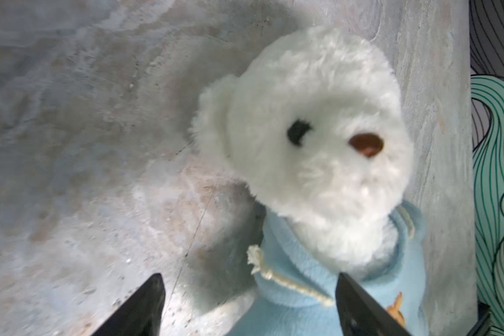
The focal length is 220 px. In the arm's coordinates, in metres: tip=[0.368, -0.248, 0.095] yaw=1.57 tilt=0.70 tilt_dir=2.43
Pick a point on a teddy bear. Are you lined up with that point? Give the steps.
Teddy bear: at (300, 128)
Going straight down, the gripper lands at: (193, 234)
Error right in the picture ≈ 0.035 m
Error up in the picture ≈ 0.067 m
Picture right, in the arm's axes = (cos(yaw), sin(yaw)) = (cos(1.57), sin(1.57)) = (0.001, 1.000)
Picture up, in the arm's axes = (-sin(yaw), cos(yaw)) = (-1.000, 0.001)
Move = error right × picture right + error up × picture up = 0.035 × (0.001, 1.000) + 0.067 × (-1.000, 0.001) = (-0.067, 0.035) m
Target = tip + move = (0.368, -0.248) + (-0.067, 0.035) = (0.301, -0.213) m
Length of the move = √((-0.067)² + 0.035²) = 0.076 m
Lined up (within 0.02 m)? 0.076 ≥ 0.02, so no
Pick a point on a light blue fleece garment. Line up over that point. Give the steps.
Light blue fleece garment: at (286, 320)
Going straight down, the gripper lands at: (193, 234)
Error right in the picture ≈ 0.038 m
Error up in the picture ≈ -0.037 m
Picture right, in the arm's axes = (cos(yaw), sin(yaw)) = (cos(1.57), sin(1.57)) = (0.001, 1.000)
Picture up, in the arm's axes = (-sin(yaw), cos(yaw)) = (-1.000, 0.001)
Move = error right × picture right + error up × picture up = 0.038 × (0.001, 1.000) + (-0.037) × (-1.000, 0.001) = (0.037, 0.038) m
Target = tip + move = (0.368, -0.248) + (0.037, 0.038) = (0.405, -0.210) m
Length of the move = √(0.037² + 0.038²) = 0.053 m
Lined up before moving (within 0.02 m)? 0.053 ≥ 0.02, so no
